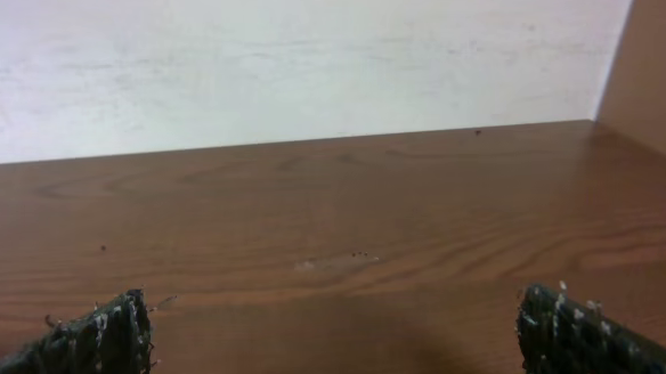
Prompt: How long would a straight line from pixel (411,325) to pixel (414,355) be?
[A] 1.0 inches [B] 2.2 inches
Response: [A] 1.0 inches

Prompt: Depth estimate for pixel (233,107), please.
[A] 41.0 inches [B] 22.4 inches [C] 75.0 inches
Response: [B] 22.4 inches

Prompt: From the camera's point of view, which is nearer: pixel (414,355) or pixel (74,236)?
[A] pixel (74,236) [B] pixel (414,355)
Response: [B] pixel (414,355)

